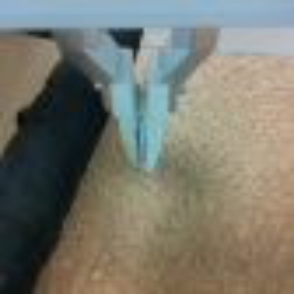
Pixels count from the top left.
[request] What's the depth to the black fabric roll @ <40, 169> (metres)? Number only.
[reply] 0.281
